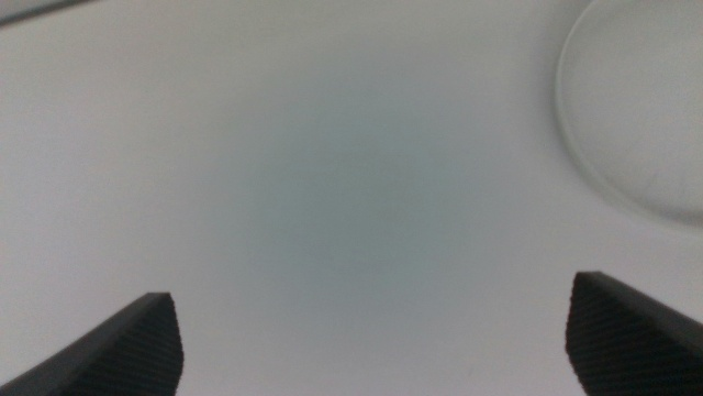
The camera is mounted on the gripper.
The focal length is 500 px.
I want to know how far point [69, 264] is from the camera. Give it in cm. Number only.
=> 37.6
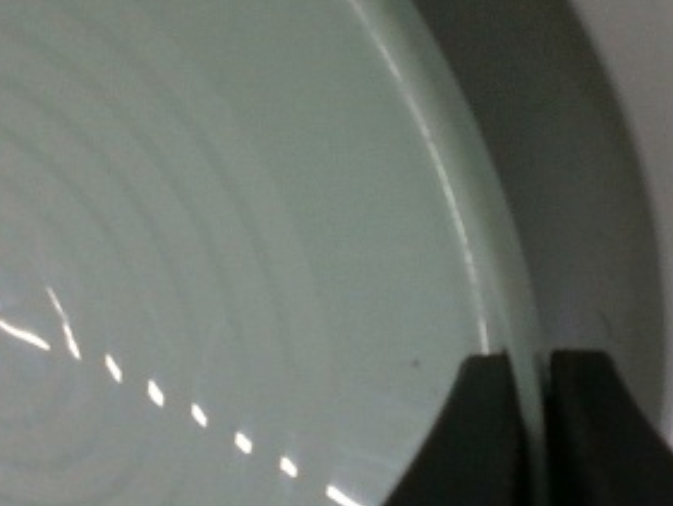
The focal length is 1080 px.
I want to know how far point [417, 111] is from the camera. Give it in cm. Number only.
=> 15.8
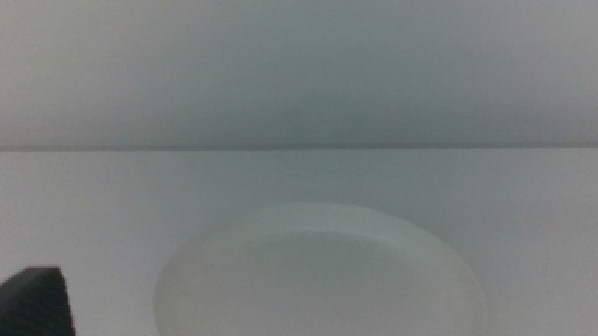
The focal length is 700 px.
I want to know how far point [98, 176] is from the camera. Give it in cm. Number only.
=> 54.6
